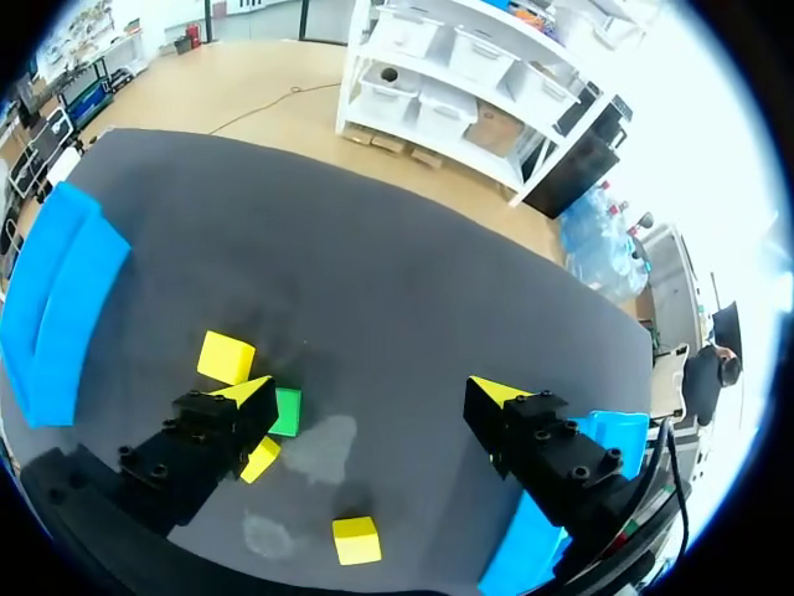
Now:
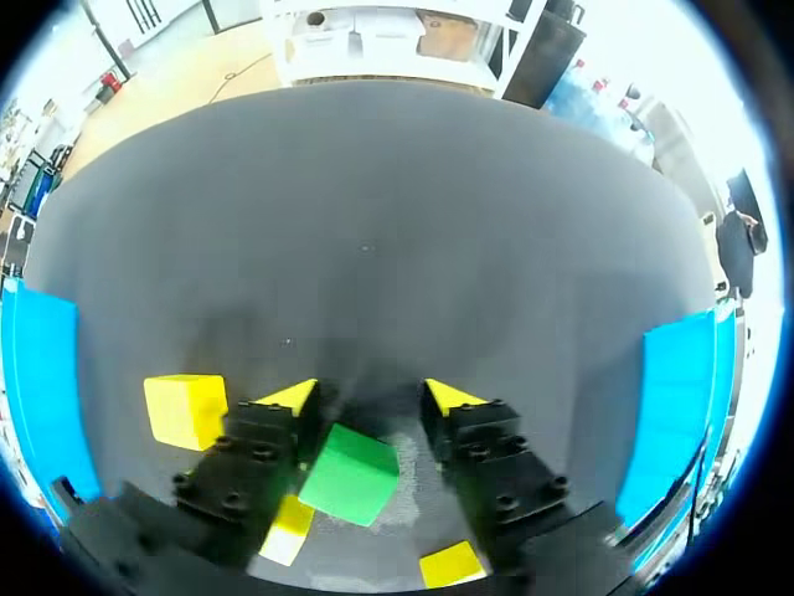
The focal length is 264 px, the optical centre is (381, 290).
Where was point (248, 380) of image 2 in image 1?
[272, 359]
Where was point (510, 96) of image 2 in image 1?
[530, 200]
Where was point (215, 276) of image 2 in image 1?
[271, 288]
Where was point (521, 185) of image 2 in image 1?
[473, 299]
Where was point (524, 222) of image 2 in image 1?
[464, 322]
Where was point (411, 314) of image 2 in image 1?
[378, 353]
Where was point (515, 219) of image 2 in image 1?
[459, 319]
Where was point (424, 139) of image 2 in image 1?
[423, 252]
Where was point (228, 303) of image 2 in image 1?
[275, 308]
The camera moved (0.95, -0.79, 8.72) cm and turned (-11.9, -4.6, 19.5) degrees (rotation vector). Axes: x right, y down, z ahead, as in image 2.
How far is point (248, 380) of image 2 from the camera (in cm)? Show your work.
Match in image 1: (272, 359)
Lens distortion: too large to triangulate
Depth by eye ≈ 10.4 cm
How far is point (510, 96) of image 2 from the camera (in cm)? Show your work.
Match in image 1: (530, 200)
Lens distortion: too large to triangulate
Depth by eye ≈ 102.9 cm
